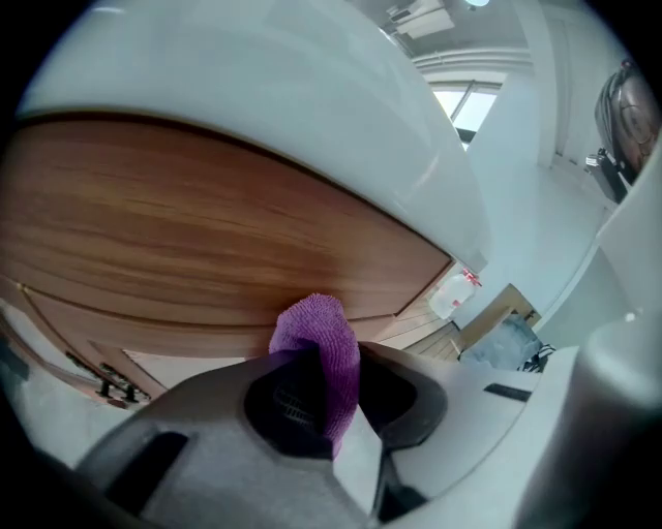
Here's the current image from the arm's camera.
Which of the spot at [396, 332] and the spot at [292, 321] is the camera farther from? The spot at [396, 332] is more distant.
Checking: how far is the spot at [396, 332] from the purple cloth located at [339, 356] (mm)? Around 1021 mm, point to point.
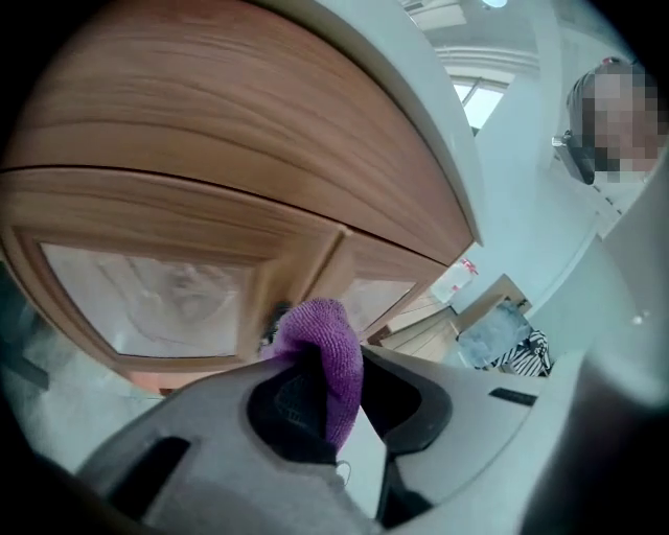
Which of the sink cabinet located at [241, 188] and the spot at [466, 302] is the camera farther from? The spot at [466, 302] is more distant.
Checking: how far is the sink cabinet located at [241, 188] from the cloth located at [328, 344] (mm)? Around 78 mm, point to point.
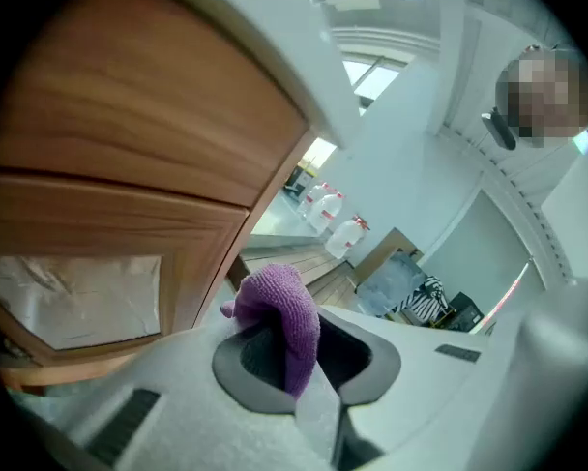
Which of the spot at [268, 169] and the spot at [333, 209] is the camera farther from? The spot at [333, 209] is more distant.
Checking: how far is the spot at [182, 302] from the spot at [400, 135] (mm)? Around 3116 mm, point to point.
